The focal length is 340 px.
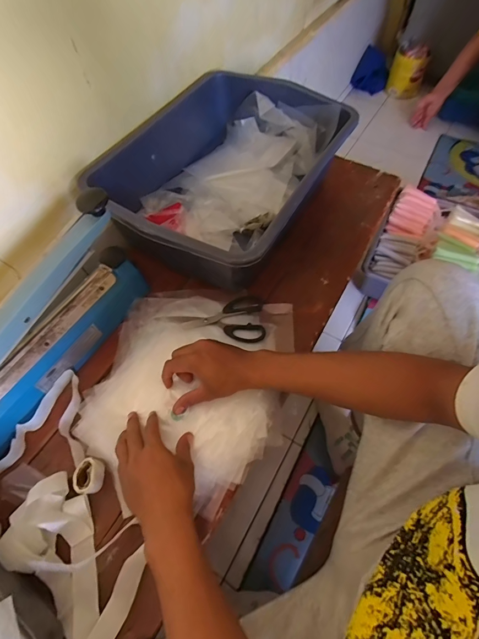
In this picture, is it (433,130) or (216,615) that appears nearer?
(216,615)

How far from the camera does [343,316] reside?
3.161 ft

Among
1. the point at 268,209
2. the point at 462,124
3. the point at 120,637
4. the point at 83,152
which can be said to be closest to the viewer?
the point at 120,637

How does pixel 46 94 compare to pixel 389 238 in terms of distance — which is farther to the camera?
pixel 389 238

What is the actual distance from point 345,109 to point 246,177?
0.24 meters

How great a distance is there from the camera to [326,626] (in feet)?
1.33

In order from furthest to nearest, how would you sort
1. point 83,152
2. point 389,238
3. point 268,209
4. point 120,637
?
point 389,238 → point 268,209 → point 83,152 → point 120,637

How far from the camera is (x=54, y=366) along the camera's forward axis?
1.714ft

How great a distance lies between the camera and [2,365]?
0.48m

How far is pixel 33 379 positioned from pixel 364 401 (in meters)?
0.47

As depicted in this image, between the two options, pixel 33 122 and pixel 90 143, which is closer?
pixel 33 122

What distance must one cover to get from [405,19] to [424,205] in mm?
1329

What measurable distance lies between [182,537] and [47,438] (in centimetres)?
28.4

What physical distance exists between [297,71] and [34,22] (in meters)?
1.11

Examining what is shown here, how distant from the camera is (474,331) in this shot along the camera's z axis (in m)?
0.44

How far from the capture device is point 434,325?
0.46m

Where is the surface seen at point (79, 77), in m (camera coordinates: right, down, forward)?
(-0.259, -0.391, 0.552)

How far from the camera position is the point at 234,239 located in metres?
0.70

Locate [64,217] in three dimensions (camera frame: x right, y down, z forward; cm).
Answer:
(-32.1, -18.7, 62.5)

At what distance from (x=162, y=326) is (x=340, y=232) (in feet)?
1.39

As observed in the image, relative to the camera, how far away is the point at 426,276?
1.549 feet

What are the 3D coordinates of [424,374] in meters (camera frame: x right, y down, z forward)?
(0.222, 0.066, 0.409)

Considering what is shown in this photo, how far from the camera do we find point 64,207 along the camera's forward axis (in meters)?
0.62
